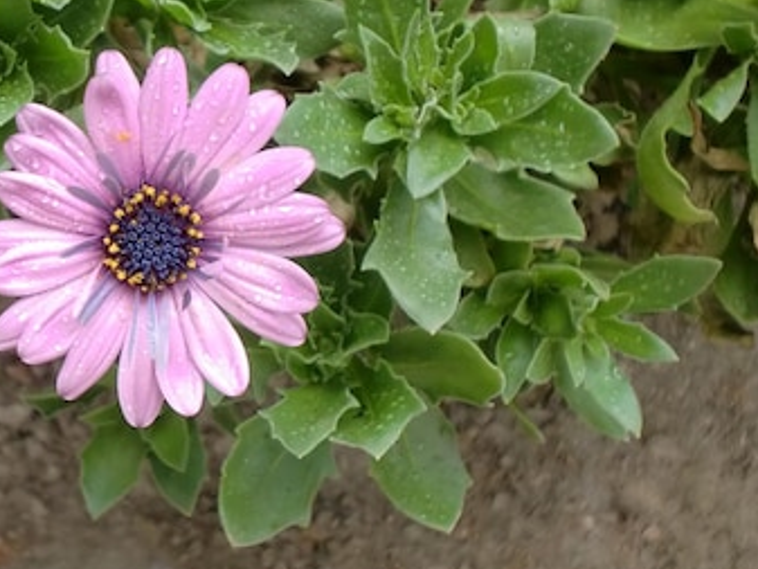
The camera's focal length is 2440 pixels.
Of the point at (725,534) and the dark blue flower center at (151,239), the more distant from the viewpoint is the point at (725,534).
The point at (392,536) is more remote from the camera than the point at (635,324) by 8.2 centimeters.
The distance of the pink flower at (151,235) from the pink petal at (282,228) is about 2.2 centimeters.
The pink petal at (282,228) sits 38.8 centimeters from the camera.
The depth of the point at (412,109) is 40.9 centimeters.
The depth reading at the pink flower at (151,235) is 39.7 centimeters.
